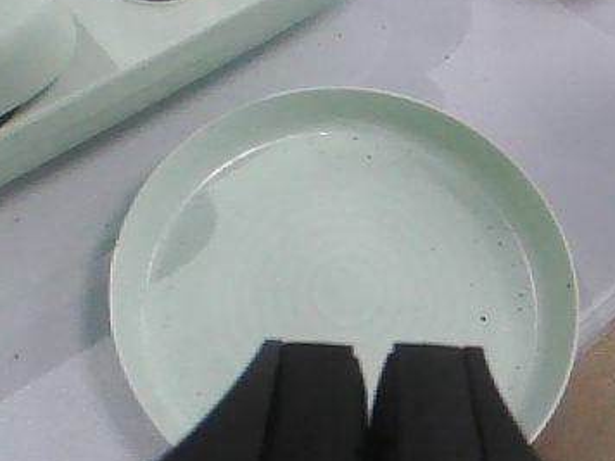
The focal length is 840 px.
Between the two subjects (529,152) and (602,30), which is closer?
(529,152)

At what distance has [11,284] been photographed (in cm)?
35.0

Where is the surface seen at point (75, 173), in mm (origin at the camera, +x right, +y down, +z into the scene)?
(-100, -25, 375)

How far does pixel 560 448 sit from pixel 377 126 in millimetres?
919

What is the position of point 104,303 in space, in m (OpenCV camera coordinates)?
(-0.081, 0.029, 0.349)

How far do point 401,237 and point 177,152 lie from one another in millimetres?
102

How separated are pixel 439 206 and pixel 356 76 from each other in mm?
82

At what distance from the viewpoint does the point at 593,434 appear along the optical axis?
1.186 m

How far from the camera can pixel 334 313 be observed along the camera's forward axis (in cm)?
34.8

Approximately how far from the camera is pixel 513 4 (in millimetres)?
441

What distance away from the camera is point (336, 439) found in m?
0.094

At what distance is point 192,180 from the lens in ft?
1.202

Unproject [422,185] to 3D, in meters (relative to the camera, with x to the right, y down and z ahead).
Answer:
(0.052, -0.020, 0.379)

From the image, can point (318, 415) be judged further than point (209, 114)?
No

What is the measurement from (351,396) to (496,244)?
276 mm

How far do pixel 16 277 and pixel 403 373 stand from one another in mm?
278

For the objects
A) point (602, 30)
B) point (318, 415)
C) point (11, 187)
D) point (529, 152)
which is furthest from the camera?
point (602, 30)

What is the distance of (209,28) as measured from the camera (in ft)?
1.136

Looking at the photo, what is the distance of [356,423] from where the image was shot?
9.7 cm

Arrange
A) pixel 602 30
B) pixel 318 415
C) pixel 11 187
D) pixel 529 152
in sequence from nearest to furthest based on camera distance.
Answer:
pixel 318 415 < pixel 11 187 < pixel 529 152 < pixel 602 30

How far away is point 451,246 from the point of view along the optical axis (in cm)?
36.5

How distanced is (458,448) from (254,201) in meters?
0.285
